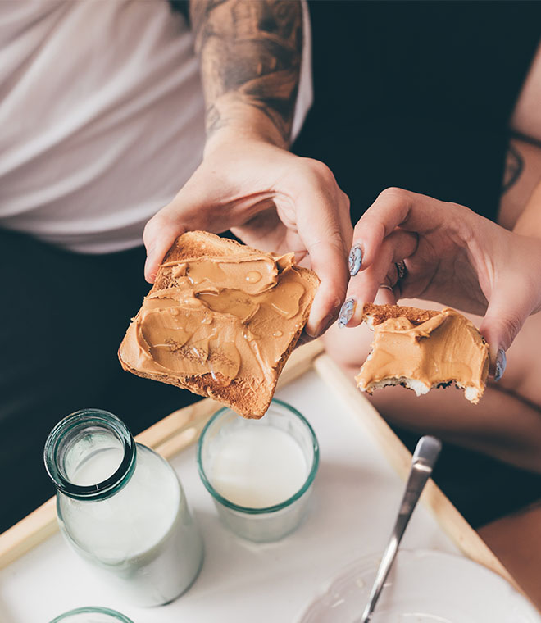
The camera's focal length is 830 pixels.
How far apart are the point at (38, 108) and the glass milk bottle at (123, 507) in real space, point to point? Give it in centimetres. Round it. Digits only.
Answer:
37
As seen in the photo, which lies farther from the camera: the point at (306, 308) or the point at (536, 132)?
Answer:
point at (536, 132)
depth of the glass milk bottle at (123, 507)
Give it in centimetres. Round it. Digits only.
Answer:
49
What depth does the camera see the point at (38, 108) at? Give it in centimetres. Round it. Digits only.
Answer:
70
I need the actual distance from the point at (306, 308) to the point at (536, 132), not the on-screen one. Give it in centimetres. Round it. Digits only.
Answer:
27
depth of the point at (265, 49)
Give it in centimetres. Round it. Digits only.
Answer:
71
